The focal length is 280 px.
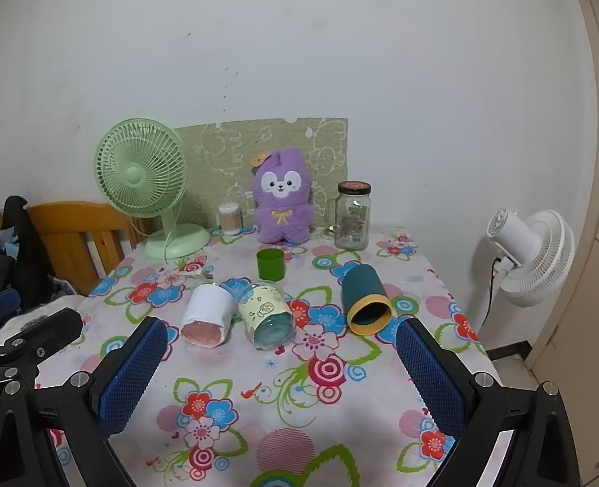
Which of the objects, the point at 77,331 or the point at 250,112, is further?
the point at 250,112

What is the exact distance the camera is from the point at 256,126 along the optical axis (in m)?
0.637

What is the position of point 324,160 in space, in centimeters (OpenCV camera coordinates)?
(6.4, -20.9, 67.5)

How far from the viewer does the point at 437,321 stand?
390mm

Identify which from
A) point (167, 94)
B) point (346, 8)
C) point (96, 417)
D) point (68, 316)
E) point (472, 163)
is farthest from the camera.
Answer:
point (472, 163)

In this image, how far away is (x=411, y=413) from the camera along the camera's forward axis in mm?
255

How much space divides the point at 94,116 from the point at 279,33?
58.3 centimetres

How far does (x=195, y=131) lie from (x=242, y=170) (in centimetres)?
16.4

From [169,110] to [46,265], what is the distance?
794mm

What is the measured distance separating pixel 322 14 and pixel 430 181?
52.3 centimetres

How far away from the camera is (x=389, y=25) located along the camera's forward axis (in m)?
0.505

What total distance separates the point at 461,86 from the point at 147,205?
0.835 meters

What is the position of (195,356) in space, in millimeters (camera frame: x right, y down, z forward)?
(-141, 158, 342)

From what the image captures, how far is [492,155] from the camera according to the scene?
0.642 metres

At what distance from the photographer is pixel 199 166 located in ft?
2.235

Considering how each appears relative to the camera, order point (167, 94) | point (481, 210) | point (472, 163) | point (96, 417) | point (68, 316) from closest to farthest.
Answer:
point (96, 417)
point (68, 316)
point (167, 94)
point (472, 163)
point (481, 210)

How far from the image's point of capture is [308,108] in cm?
61.8

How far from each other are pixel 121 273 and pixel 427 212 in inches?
31.79

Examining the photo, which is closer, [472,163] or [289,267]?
[289,267]

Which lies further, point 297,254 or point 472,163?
point 472,163

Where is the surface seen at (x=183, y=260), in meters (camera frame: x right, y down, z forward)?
(-0.262, 0.040, 0.589)

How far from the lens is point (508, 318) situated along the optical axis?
918 mm

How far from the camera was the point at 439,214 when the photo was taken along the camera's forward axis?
28.72 inches
